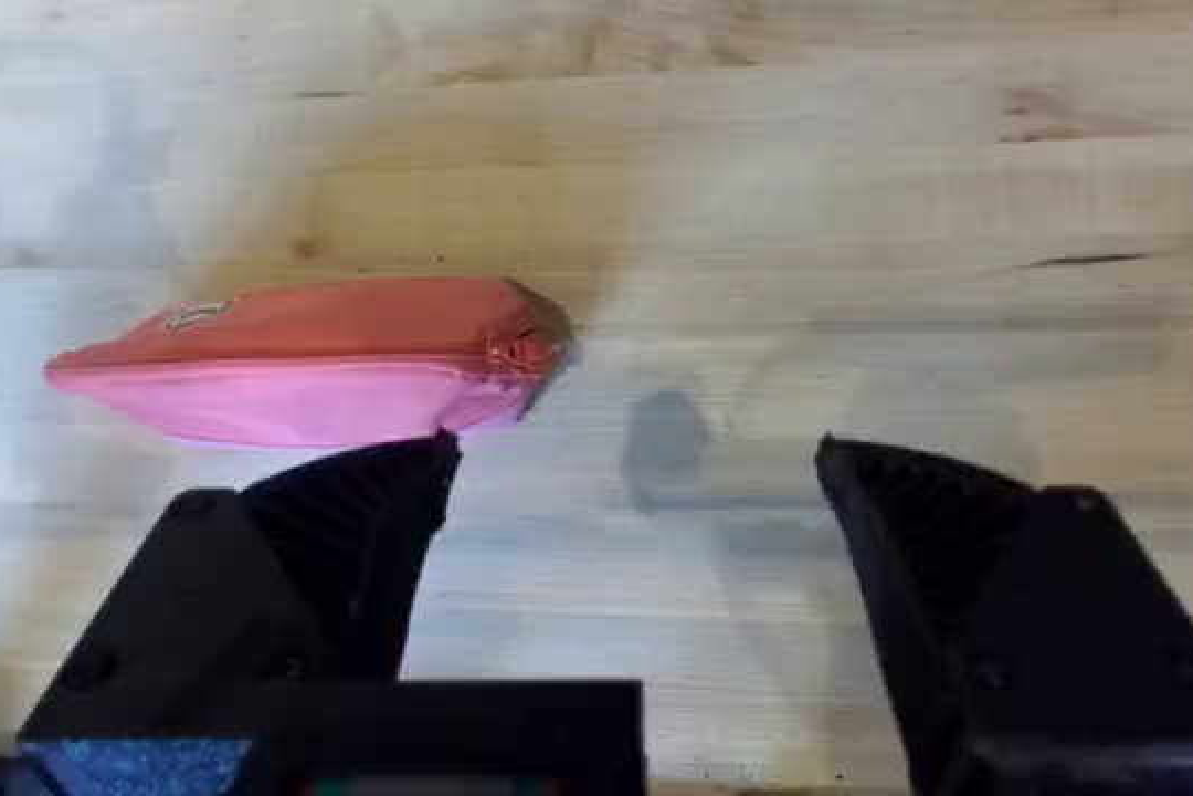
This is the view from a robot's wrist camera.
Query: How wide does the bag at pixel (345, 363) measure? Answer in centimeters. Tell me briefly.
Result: For the bag at pixel (345, 363), the width is 7.7 centimeters.
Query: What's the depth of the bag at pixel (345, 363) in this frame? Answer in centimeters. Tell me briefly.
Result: The depth of the bag at pixel (345, 363) is 35.3 centimeters.
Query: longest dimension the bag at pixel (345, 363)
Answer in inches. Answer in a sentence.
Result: In the real world, the longest dimension of the bag at pixel (345, 363) is about 9.3 inches.
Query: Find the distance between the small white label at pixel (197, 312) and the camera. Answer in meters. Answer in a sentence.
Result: Measured from the camera, the small white label at pixel (197, 312) is 0.394 meters away.
